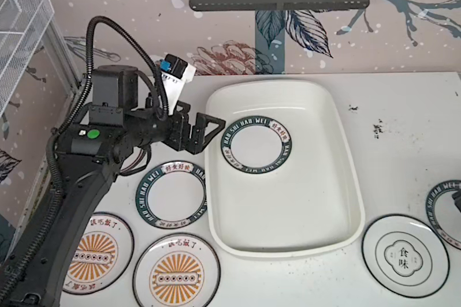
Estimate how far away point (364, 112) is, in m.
1.156
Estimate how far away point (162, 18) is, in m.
1.127
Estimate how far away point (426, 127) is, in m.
1.125
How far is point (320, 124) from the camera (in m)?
1.108
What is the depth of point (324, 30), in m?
1.172
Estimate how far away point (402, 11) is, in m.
1.120
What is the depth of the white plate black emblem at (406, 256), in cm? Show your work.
Opposite edges: (396, 296), (415, 215)
Real size: about 18.0 cm
Size in the image = sqrt((415 - 396)^2 + (296 - 215)^2) = 83 px
Focal length: about 420 px
Distance from the camera = focal length * real size / size in the image = 420 * 18.0 / 83 = 91.1 cm
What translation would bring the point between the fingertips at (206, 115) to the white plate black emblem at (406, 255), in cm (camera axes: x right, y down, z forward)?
40.9, 29.6, 11.2
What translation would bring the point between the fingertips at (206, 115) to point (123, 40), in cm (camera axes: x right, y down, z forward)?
-11.6, -11.7, -11.8
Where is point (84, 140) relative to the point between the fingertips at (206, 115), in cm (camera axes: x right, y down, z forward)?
-13.3, 3.3, -22.8
